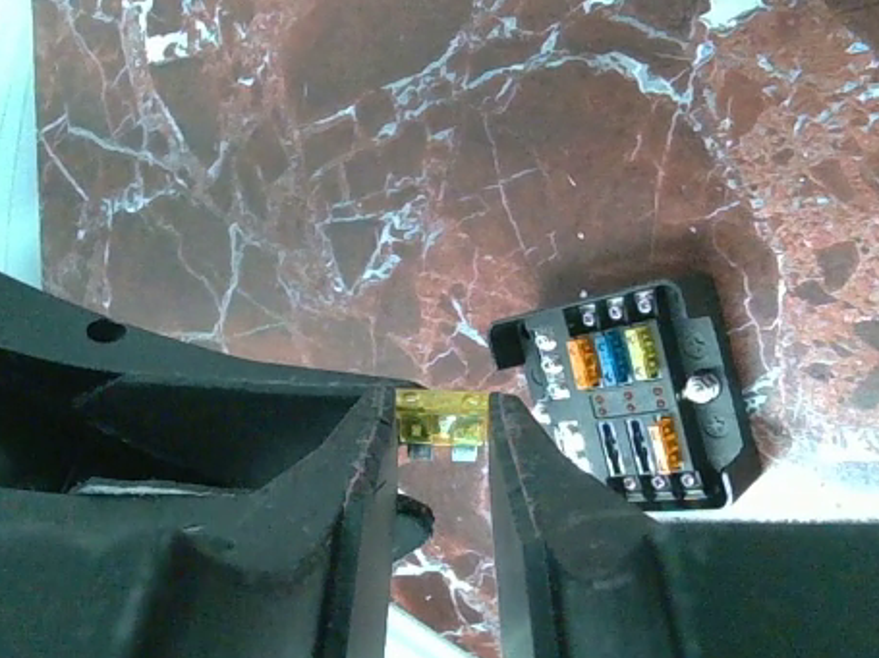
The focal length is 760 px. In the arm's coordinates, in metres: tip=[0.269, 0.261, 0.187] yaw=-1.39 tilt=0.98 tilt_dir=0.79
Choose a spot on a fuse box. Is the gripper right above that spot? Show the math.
Fuse box: at (632, 381)
Spot straight below the gripper: (422, 406)
Error right in the picture ≈ -0.031 m, ignoring height (the point only appears right of the landing spot because of the viewpoint)
Error up in the picture ≈ -0.024 m, ignoring height (the point only appears above the landing spot because of the viewpoint)
Picture right, in the arm's axes = (cos(yaw), sin(yaw)) = (cos(-1.39), sin(-1.39)) = (0.180, -0.984)
Picture up, in the arm's axes = (-sin(yaw), cos(yaw)) = (0.984, 0.180)
Move = error right × picture right + error up × picture up = -0.031 × (0.180, -0.984) + (-0.024) × (0.984, 0.180) = (-0.029, 0.026) m
Goal = tip + move = (0.269, 0.261) + (-0.029, 0.026) = (0.240, 0.287) m
Length of the move = √((-0.029)² + 0.026²) = 0.039 m
Lined up (within 0.02 m)? 0.039 ≥ 0.02, so no
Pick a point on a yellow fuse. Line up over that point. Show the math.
Yellow fuse: at (582, 352)
Spot straight below the gripper: (422, 406)
Error right in the picture ≈ -0.050 m, ignoring height (the point only appears right of the landing spot because of the viewpoint)
Error up in the picture ≈ -0.014 m, ignoring height (the point only appears above the landing spot because of the viewpoint)
Picture right, in the arm's axes = (cos(yaw), sin(yaw)) = (cos(-1.39), sin(-1.39)) = (0.180, -0.984)
Picture up, in the arm's axes = (-sin(yaw), cos(yaw)) = (0.984, 0.180)
Move = error right × picture right + error up × picture up = -0.050 × (0.180, -0.984) + (-0.014) × (0.984, 0.180) = (-0.023, 0.047) m
Goal = tip + move = (0.269, 0.261) + (-0.023, 0.047) = (0.246, 0.308) m
Length of the move = √((-0.023)² + 0.047²) = 0.052 m
Lined up before moving (within 0.02 m)? 0.052 ≥ 0.02, so no
